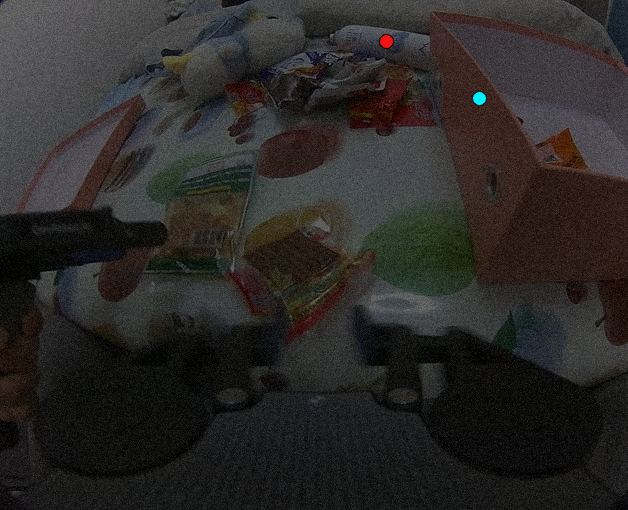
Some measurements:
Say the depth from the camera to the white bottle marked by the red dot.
35.9 cm

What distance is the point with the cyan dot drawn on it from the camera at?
16.1 cm

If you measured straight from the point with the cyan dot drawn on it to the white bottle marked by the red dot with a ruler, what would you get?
28.9 cm

